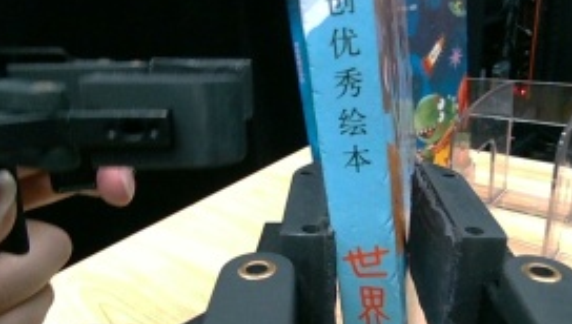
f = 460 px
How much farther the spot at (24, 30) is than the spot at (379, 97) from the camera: 0.881m.
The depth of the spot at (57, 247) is 0.182m.
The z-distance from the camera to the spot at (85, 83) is 0.120m.
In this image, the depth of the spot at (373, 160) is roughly 0.070m.
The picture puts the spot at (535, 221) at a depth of 0.418m.
